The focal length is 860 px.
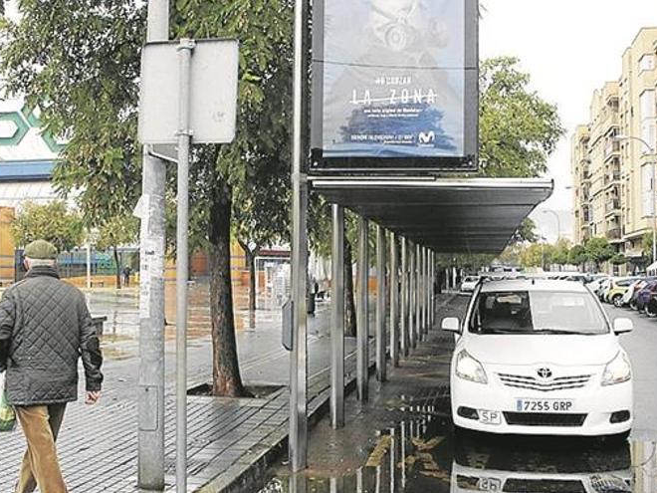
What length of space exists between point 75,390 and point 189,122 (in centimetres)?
192

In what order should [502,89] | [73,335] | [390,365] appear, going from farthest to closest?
[502,89] → [390,365] → [73,335]

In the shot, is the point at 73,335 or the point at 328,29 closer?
the point at 73,335

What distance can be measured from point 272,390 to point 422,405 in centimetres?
204

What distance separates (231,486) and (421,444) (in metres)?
2.61

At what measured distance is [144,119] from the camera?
231 inches

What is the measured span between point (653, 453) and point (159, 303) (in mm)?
4868

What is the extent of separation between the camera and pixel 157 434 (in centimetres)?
630

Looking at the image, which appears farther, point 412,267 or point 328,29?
point 412,267

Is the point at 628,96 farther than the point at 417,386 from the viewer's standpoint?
Yes

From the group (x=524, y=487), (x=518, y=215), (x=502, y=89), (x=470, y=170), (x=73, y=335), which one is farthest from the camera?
(x=502, y=89)

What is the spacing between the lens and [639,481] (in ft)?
22.9

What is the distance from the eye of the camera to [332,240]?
9383mm

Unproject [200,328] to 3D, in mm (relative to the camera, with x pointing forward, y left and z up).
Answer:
(24489, 3639, -2323)

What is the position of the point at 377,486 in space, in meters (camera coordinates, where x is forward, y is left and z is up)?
(6.91, -0.40, -1.93)

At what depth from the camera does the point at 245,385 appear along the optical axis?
12.0 meters

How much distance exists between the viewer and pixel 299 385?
24.4 feet

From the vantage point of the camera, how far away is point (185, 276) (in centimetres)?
569

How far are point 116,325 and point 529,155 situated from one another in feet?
44.3

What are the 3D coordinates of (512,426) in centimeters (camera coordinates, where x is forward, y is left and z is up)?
(802, -172, -169)

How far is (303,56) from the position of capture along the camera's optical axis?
7.64 m

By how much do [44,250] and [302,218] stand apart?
2.39 metres

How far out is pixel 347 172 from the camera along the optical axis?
806 cm
